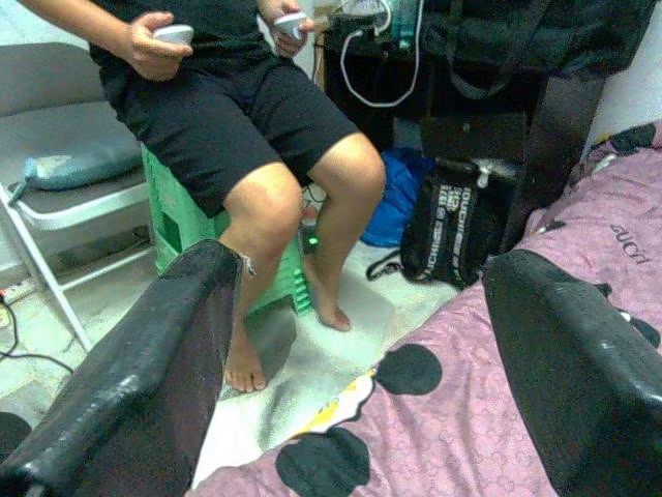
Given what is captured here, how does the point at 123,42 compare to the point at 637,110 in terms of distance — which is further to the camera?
the point at 637,110

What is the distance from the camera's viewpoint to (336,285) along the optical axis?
1.103 metres

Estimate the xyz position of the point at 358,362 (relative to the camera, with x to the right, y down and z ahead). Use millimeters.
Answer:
(65, 294, 1043)

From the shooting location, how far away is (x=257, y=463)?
42.7 centimetres

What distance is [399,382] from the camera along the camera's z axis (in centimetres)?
48.0

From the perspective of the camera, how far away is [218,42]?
780 mm

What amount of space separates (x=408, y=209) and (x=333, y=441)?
3.378 ft

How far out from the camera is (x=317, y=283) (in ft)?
3.613

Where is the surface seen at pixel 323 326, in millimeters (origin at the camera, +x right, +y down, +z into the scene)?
(-25, 226, 1157)

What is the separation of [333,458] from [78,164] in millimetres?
971

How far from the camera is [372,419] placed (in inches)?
17.31

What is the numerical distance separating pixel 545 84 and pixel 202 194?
739mm

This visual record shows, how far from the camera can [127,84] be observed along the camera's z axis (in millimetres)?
753

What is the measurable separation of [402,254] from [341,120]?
621 mm

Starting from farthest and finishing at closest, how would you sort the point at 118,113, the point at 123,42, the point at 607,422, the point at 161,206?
the point at 161,206 > the point at 118,113 > the point at 123,42 > the point at 607,422

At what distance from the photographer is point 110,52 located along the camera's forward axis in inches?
30.03

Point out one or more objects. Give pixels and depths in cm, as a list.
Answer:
- seated person [239, 114]: 73.8 cm

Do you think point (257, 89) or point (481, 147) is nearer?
point (257, 89)
